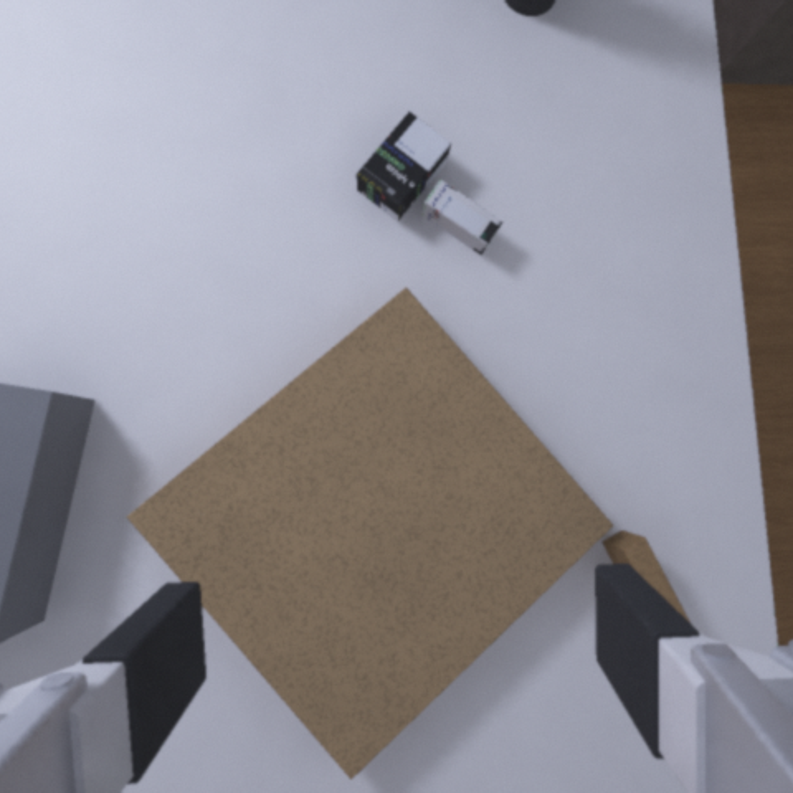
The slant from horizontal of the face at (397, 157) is 0°.
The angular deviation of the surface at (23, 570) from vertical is 0°.
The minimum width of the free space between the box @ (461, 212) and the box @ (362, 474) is 5.8 cm.
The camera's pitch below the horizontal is 84°.
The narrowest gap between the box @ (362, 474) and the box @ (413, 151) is 5.5 cm.
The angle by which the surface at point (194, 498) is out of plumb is 90°.
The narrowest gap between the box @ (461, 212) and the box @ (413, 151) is 0.9 cm.
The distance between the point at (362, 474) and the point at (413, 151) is 22.1 cm.
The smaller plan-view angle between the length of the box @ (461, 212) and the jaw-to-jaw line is 36°.
